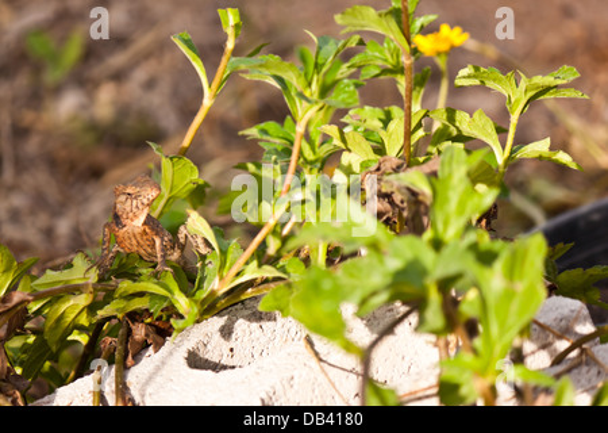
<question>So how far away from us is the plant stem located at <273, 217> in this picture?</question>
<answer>51.5 centimeters</answer>
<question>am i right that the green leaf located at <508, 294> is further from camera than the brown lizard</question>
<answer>No</answer>
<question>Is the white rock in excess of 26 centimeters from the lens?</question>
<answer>Yes</answer>
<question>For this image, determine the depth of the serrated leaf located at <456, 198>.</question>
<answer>43.7 centimeters</answer>
